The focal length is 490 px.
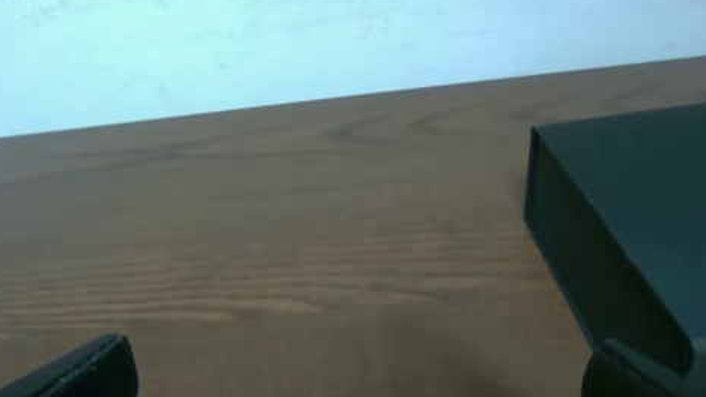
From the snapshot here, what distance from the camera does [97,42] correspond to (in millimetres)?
593

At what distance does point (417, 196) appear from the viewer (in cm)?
42.0

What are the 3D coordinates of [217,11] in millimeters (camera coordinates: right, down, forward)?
(-161, -223, 577)

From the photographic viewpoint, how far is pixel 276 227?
16.02 inches

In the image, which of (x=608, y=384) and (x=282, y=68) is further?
(x=282, y=68)

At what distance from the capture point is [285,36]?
593 millimetres

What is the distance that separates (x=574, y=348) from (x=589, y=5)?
0.458 m

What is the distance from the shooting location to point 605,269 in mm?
248

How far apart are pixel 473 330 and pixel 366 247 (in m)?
0.107

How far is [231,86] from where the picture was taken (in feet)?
2.042

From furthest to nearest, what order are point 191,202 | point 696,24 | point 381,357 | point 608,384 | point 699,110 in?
point 696,24
point 191,202
point 699,110
point 381,357
point 608,384

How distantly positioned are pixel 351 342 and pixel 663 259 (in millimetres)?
174

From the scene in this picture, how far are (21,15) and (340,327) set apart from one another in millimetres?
556

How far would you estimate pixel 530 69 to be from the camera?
612 mm

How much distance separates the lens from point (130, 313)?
34.3 cm

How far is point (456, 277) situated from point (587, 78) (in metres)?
0.369

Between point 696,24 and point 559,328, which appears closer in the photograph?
point 559,328

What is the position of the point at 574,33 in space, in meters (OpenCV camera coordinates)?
(0.270, -0.201, 0.589)

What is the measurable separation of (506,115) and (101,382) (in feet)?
1.633

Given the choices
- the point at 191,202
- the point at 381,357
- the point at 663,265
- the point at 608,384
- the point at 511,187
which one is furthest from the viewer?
the point at 191,202

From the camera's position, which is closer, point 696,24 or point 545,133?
point 545,133

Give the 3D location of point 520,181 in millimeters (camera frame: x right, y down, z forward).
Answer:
(144, -15, 422)

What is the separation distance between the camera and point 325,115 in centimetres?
57.3
